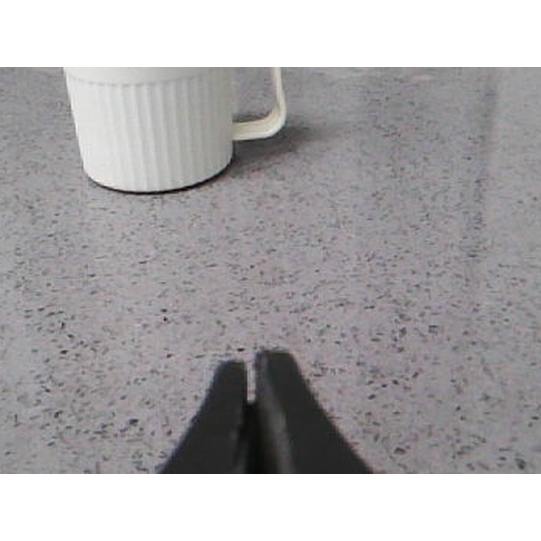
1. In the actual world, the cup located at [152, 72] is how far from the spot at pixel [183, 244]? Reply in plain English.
Somewhere around 77 millimetres.
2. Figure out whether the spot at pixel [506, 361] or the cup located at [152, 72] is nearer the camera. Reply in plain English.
The spot at pixel [506, 361] is the nearer one.
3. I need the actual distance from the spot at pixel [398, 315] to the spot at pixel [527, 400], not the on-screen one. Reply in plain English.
About 54 millimetres.
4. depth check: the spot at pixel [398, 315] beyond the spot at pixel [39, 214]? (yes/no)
no
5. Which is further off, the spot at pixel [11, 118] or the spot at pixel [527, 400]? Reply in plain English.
The spot at pixel [11, 118] is the more distant one.
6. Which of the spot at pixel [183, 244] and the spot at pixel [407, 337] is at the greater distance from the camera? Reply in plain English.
The spot at pixel [183, 244] is further.
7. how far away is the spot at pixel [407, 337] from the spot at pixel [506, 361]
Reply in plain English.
32 millimetres
